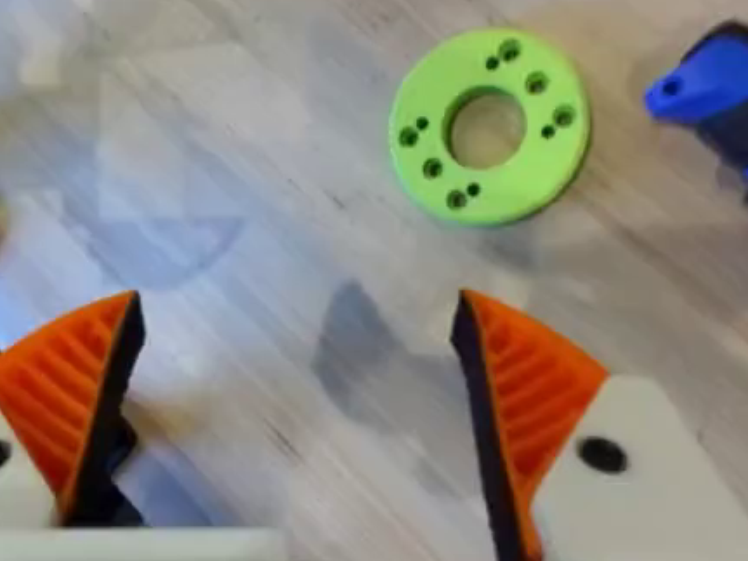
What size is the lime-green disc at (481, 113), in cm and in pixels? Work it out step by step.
Actual span ≈ 8.8 cm
Edges: (446, 42), (531, 212)
Span in pixels = sqrt((531 - 446)^2 + (212 - 42)^2) = 190 px
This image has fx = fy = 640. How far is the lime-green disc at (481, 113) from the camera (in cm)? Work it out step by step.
Depth = focal length * actual span / span in pixels = 640 * 8.8 / 190 = 29.6 cm
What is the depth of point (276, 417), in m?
0.369
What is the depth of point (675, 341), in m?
0.288
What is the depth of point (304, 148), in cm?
34.7
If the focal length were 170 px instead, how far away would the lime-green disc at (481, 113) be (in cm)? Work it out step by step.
Depth = focal length * actual span / span in pixels = 170 * 8.8 / 190 = 7.9 cm
